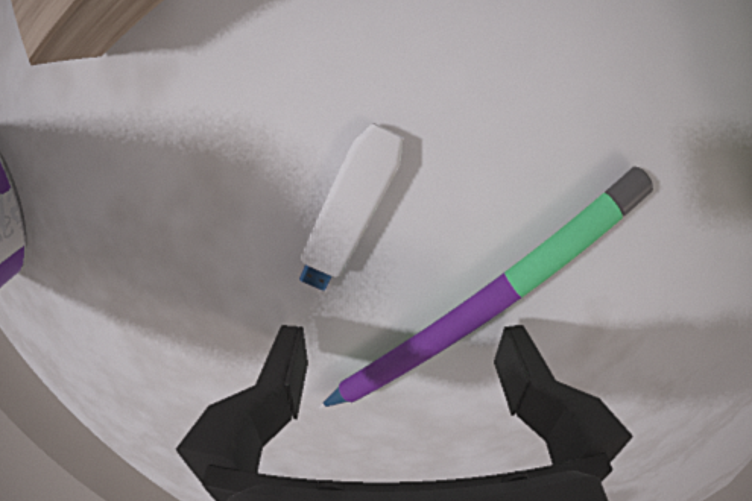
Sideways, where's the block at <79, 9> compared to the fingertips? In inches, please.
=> 2.8in left
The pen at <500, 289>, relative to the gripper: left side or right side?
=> Right
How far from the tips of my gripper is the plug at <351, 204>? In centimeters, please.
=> 4.8cm
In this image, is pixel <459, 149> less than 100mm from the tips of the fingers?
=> Yes
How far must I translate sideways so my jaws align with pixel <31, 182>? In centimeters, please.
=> 14.1cm left
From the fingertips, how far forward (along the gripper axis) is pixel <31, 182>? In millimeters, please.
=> 10mm
